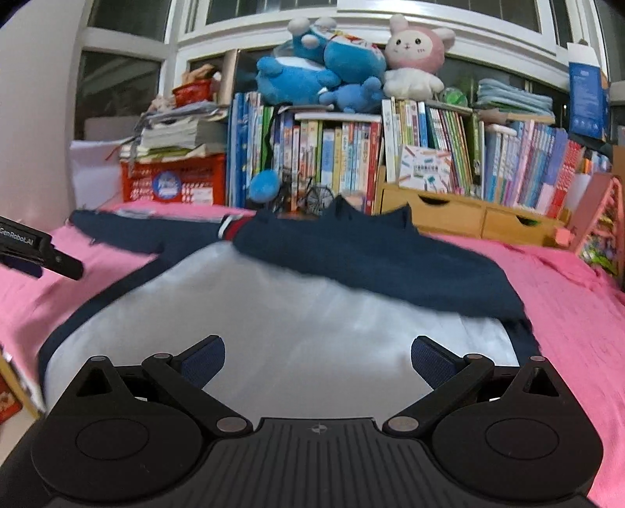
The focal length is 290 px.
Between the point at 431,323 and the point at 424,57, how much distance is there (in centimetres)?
63.7

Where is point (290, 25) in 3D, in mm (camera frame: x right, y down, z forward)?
(-65, -560, 496)

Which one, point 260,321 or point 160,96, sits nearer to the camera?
point 260,321

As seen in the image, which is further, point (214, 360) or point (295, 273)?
point (295, 273)

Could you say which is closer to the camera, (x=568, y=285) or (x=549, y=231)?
(x=568, y=285)

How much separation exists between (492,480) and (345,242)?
37.7 centimetres

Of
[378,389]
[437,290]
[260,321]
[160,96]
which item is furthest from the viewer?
[160,96]

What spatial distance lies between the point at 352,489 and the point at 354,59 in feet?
2.31

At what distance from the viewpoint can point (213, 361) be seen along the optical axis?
0.362ft

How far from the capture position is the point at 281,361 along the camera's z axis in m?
0.20

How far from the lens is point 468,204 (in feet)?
1.85

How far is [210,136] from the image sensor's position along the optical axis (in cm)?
59.2

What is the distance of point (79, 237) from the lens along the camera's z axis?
457mm

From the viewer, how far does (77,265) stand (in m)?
0.20

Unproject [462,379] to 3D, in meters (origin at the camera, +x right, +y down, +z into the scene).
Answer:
(0.041, 0.031, 0.073)

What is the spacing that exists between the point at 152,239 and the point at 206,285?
208mm

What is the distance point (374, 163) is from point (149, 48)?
0.83 metres

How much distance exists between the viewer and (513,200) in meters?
0.55

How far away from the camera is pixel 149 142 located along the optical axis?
59.9 centimetres

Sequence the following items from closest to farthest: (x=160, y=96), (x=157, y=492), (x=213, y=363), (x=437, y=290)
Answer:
(x=157, y=492) < (x=213, y=363) < (x=437, y=290) < (x=160, y=96)

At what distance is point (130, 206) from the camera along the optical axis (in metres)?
0.67

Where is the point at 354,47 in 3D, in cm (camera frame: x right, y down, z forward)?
(7.8, -49.3, 50.9)

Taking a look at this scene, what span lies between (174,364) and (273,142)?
0.64 m
